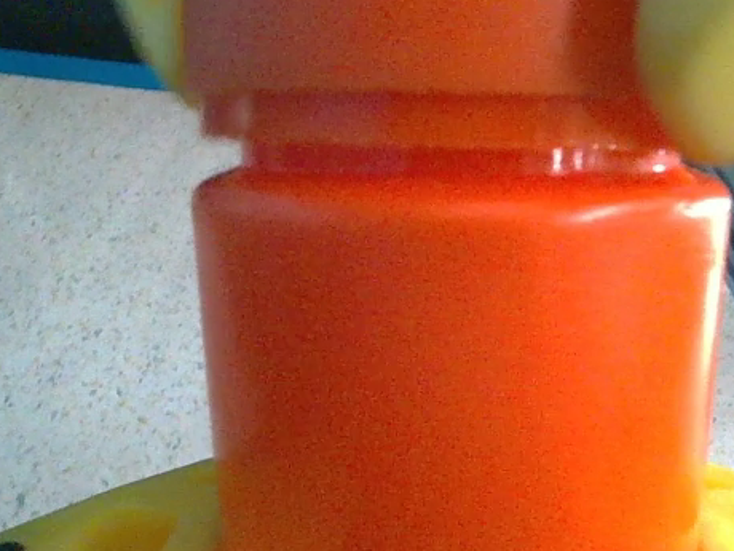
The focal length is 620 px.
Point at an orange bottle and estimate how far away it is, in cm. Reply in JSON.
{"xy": [460, 253], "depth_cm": 4.6}
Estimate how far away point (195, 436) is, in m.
0.315
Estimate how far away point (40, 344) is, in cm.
34.3
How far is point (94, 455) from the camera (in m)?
0.299
